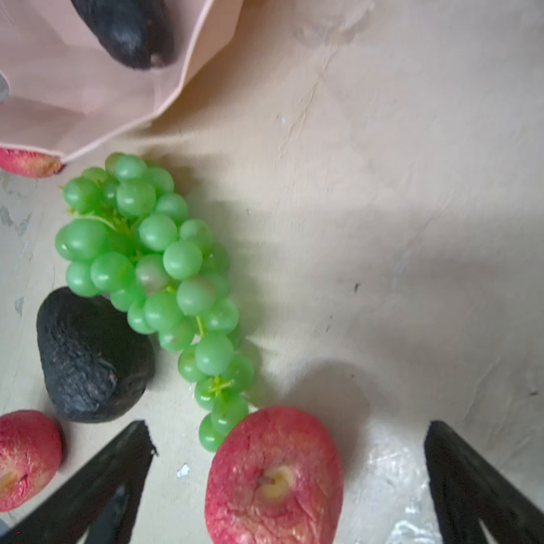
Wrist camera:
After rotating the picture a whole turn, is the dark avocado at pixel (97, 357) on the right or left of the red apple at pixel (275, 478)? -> left
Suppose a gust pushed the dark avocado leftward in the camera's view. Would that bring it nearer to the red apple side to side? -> no
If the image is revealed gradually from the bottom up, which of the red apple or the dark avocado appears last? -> the dark avocado
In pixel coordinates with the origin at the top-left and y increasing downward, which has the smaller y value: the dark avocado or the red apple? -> the dark avocado
